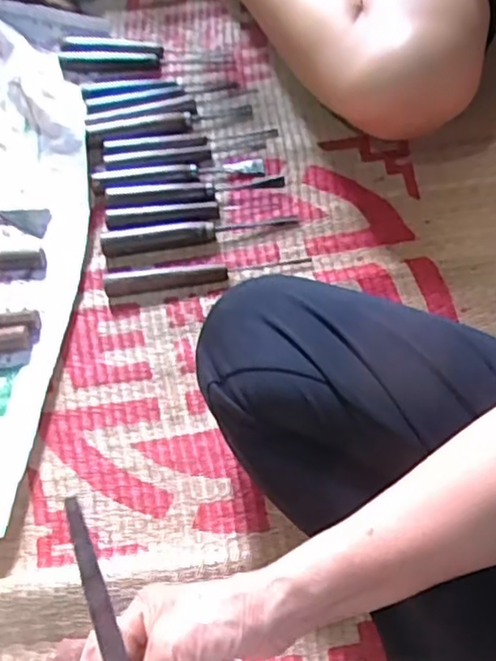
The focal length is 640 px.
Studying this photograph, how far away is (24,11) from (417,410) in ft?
1.93

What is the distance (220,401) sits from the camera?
440mm

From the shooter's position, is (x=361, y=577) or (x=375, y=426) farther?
(x=375, y=426)

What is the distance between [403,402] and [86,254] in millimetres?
349

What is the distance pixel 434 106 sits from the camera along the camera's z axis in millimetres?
582

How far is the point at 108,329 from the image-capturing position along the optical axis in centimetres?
58.7

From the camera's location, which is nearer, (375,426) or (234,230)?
(375,426)

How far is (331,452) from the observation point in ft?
1.37

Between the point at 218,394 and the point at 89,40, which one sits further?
the point at 89,40

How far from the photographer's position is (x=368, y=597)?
351 mm

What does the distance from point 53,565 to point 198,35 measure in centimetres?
57.4

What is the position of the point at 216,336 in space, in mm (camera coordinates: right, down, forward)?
(-21, 5, 452)

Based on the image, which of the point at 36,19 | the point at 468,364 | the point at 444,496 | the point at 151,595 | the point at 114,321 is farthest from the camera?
the point at 36,19

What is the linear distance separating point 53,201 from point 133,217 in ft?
0.27

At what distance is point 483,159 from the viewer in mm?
662

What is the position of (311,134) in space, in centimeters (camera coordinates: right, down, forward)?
(6.6, -19.8, 67.8)

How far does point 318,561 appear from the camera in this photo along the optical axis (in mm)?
353

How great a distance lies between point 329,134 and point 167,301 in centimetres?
24.4

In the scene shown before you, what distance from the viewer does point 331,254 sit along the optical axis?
0.62 metres

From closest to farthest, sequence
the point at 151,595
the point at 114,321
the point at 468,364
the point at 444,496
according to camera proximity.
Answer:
the point at 444,496, the point at 151,595, the point at 468,364, the point at 114,321

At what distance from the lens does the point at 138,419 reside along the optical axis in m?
0.55

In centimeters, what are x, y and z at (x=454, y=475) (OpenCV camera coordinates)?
(11.4, 8.0, 34.4)

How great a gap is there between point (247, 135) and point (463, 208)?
0.23m
